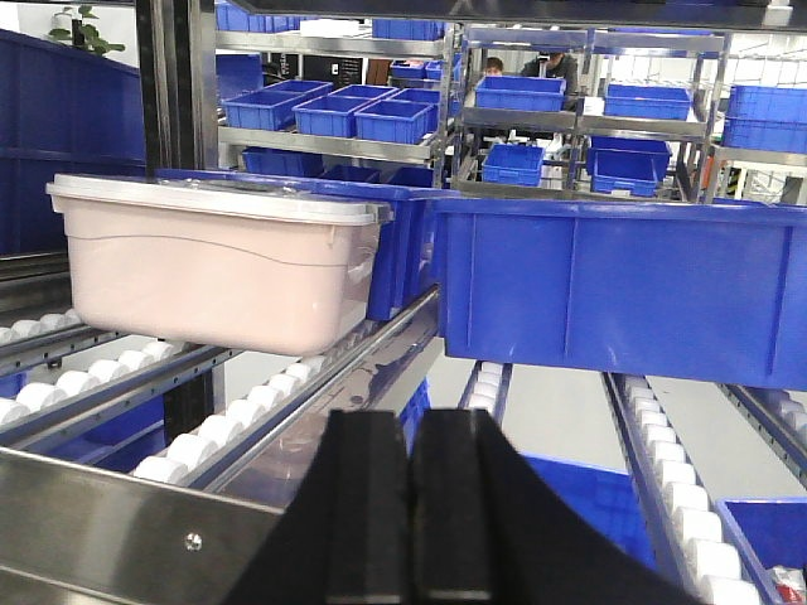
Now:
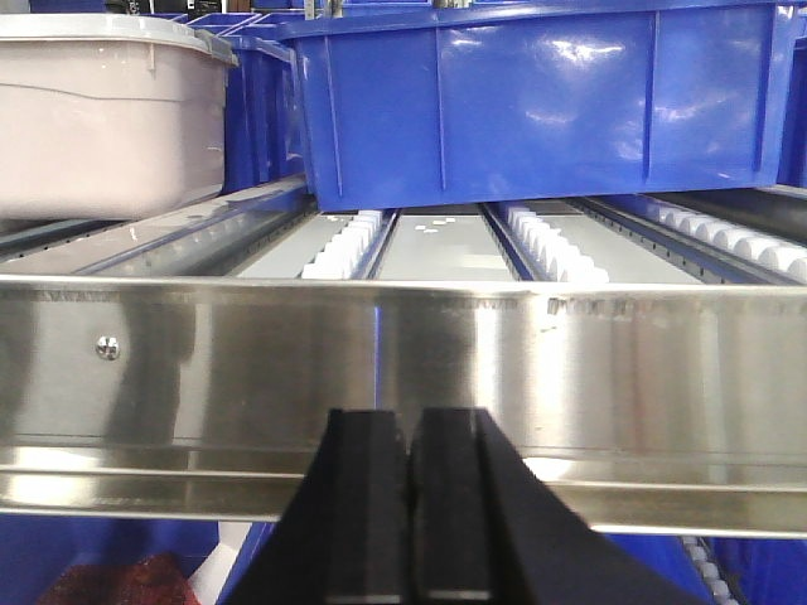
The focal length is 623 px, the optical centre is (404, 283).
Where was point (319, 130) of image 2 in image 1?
[457, 289]
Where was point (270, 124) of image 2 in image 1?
[409, 259]
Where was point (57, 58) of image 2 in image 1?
[256, 228]
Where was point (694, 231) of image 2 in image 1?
out of view
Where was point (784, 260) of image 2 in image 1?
out of view
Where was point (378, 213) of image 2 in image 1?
[500, 368]
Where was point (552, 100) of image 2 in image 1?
[681, 291]
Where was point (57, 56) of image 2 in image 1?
[257, 226]
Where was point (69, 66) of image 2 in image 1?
[265, 235]
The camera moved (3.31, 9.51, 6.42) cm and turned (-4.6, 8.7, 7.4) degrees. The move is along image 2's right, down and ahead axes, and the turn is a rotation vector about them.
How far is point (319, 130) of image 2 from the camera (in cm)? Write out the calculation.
Match in image 1: (457, 289)
Lens distortion: small
Without the rotation = (457, 289) rotated by (4.6, -8.7, -7.4) degrees = (360, 238)
Disparity in y = 238 - 130 = 108 px
Pixels from centre = 238 - 283 = -45 px
Depth = (focal length * move down - pixels from centre * move ahead) / disparity = (623 * 9.51 - (-45) * 6.42) / 108 = (5924.73 - (-288.9)) / 108 = 6213.63 / 108 = 57.5 cm
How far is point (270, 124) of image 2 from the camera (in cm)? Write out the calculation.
Match in image 1: (409, 259)
Lens distortion: small
Without the rotation = (409, 259) rotated by (4.6, -8.7, -7.4) degrees = (307, 214)
Disparity in y = 214 - 124 = 90 px
Pixels from centre = 214 - 283 = -69 px
Depth = (focal length * move down - pixels from centre * move ahead) / disparity = (623 * 9.51 - (-69) * 6.42) / 90 = (5924.73 - (-442.98)) / 90 = 6367.71 / 90 = 70.8 cm
